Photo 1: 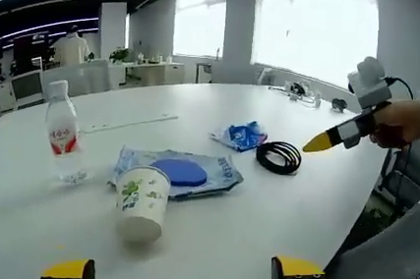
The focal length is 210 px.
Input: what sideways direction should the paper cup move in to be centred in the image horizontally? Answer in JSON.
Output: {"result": "right"}
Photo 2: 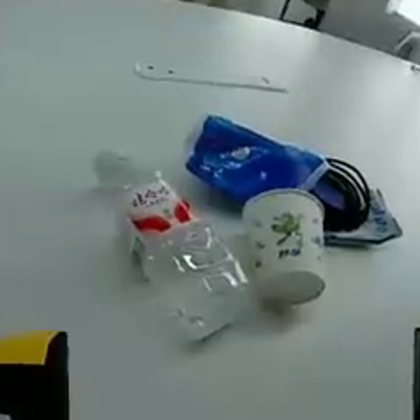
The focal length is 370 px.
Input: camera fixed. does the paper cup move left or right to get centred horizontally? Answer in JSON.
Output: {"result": "left"}
